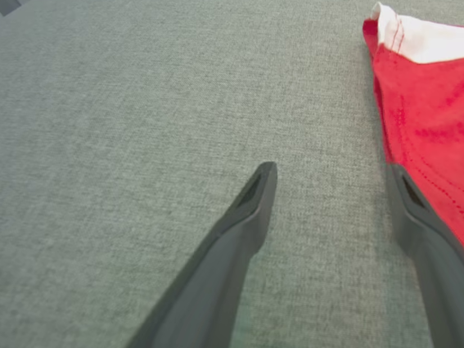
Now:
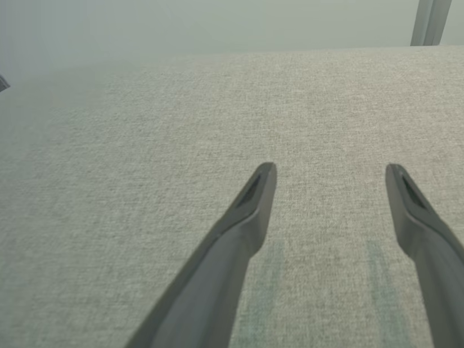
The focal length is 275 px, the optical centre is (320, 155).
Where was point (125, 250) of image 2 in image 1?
[255, 133]
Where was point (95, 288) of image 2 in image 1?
[228, 163]
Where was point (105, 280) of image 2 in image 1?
[238, 158]
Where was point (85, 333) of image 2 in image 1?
[224, 203]
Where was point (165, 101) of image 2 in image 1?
out of view
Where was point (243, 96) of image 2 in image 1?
[354, 5]
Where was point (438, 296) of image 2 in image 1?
on the gripper
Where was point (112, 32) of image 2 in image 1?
out of view
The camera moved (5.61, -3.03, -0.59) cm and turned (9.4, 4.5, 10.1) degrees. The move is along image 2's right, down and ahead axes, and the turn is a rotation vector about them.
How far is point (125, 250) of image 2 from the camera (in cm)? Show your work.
Match in image 1: (255, 133)
Lens distortion: too large to triangulate
Depth by eye ≈ 13.2 cm
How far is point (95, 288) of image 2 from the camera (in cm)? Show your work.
Match in image 1: (228, 163)
Lens distortion: too large to triangulate
Depth by eye ≈ 12.0 cm
